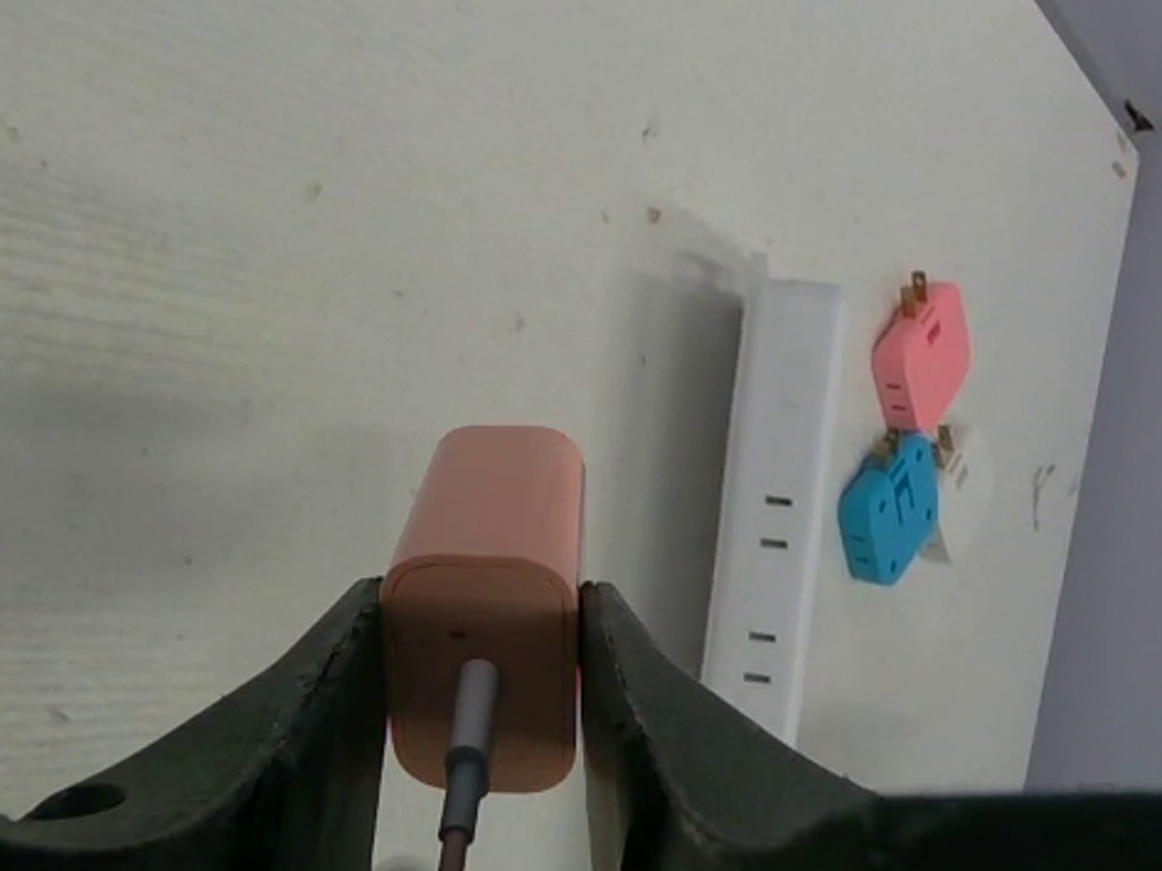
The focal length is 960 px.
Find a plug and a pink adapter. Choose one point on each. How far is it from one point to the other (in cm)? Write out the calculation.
Plug: pixel (889, 500), depth ≈ 43.6 cm
Pink adapter: pixel (924, 348), depth ≈ 44.1 cm
Difference across the image ≈ 7.2 cm
Depth difference = 44.1 - 43.6 = 0.5 cm
Total distance = √(difference across the image² + depth difference²) = √(7.2² + 0.5²) = 7.2 cm
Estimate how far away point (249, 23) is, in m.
0.211
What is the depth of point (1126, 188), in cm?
68.6
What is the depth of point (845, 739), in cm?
46.9
